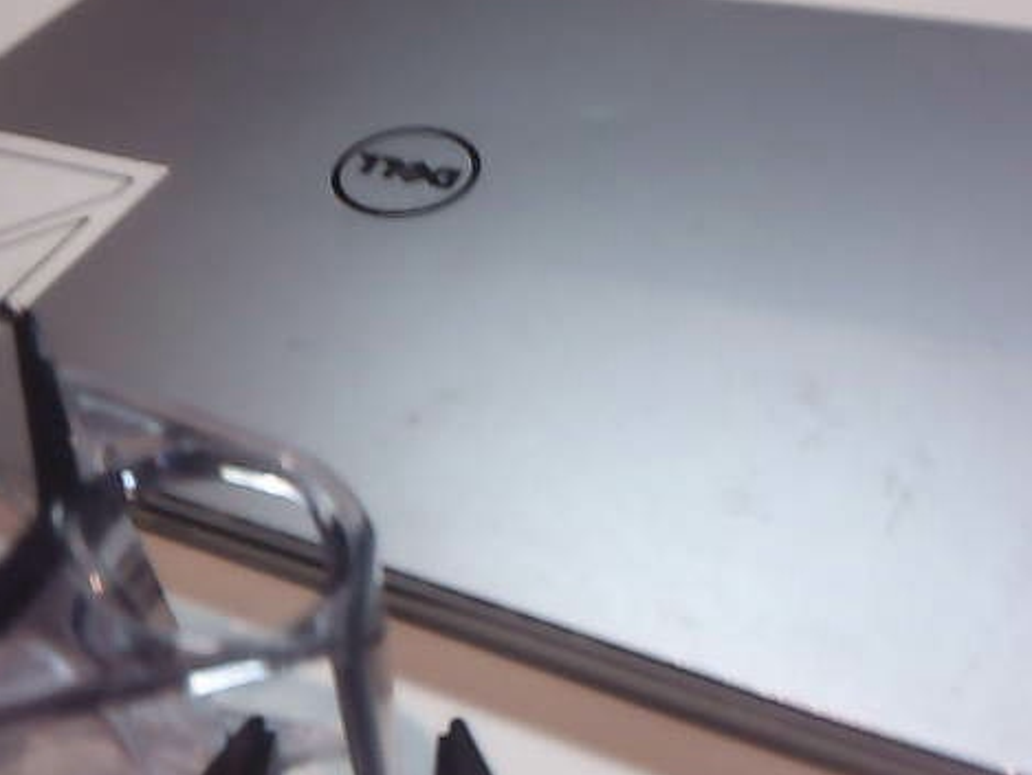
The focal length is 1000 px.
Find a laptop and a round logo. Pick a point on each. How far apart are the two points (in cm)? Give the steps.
Laptop: pixel (672, 309), depth ≈ 22.0 cm
Round logo: pixel (403, 170), depth ≈ 26.6 cm
Gap across the image ≈ 7.3 cm
Depth gap = 26.6 - 22.0 = 4.6 cm
Distance = sqrt(gap across the image^2 + depth gap^2) = sqrt(7.3^2 + 4.6^2) = 8.6 cm
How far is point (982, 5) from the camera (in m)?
0.337
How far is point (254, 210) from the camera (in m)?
0.261
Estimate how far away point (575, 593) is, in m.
0.174
